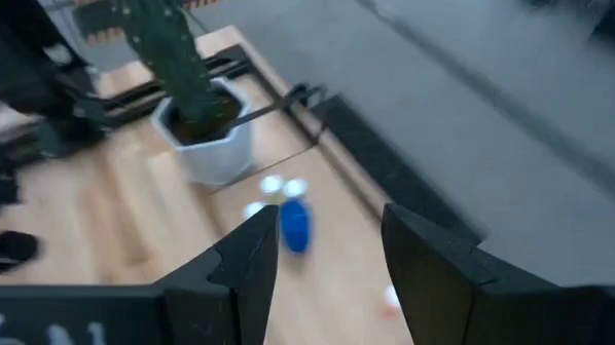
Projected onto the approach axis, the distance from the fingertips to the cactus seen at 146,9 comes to 258 millimetres.
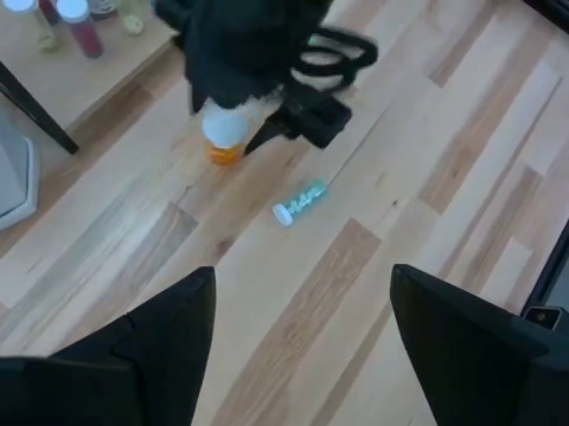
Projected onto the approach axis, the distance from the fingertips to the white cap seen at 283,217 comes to 297 millimetres.
